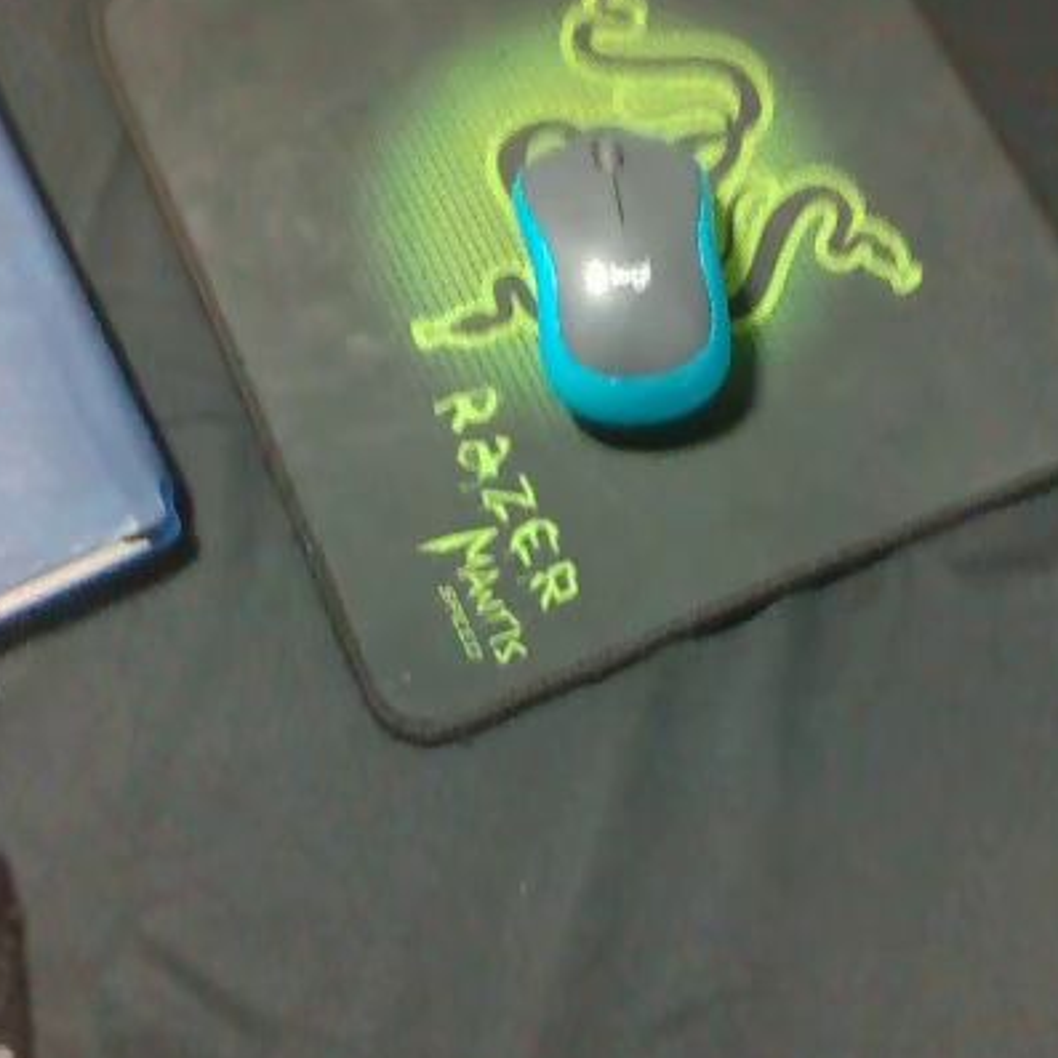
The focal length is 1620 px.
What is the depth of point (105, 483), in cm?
45.4
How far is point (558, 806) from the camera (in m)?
0.44
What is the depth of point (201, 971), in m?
0.42
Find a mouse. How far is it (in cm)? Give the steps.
Pixel: (614, 203)
Edges: (535, 295), (721, 261)
Size in pixels = √((721 - 535)² + (295 - 261)²) = 189 px
Real size ≈ 5.4 cm
Depth = focal length × real size / size in pixels = 1620 × 5.4 / 189 = 46.3 cm
